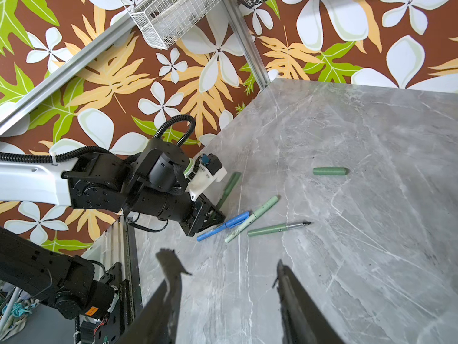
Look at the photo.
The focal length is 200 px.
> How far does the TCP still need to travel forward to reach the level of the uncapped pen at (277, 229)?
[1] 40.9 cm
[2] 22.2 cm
2
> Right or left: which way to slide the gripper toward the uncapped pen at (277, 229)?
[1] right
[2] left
1
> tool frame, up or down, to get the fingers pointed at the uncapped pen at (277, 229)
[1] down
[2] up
1
